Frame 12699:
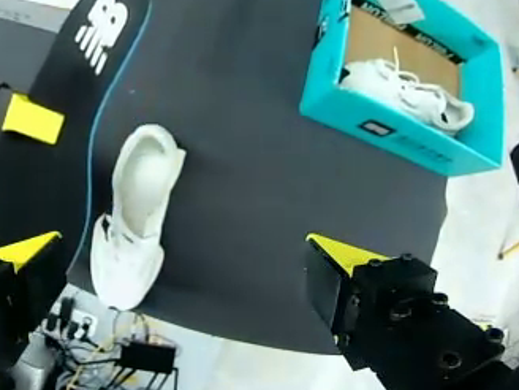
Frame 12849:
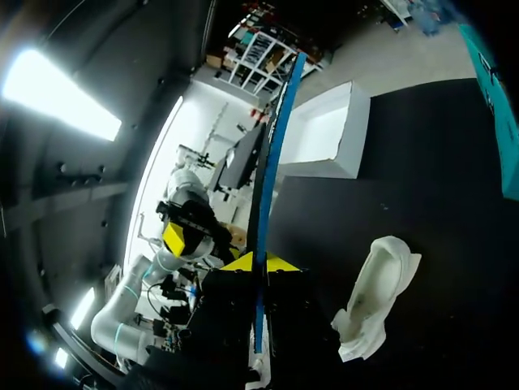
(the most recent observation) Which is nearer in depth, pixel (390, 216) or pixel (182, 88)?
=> pixel (390, 216)
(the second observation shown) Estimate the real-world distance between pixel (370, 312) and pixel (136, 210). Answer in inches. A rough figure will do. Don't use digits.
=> two hundred two inches
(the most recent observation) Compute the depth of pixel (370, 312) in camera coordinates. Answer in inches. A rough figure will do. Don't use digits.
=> seven inches
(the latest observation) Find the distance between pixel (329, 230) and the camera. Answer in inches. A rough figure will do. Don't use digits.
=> seventeen inches
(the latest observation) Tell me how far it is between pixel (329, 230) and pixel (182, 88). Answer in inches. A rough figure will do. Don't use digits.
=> two hundred two inches
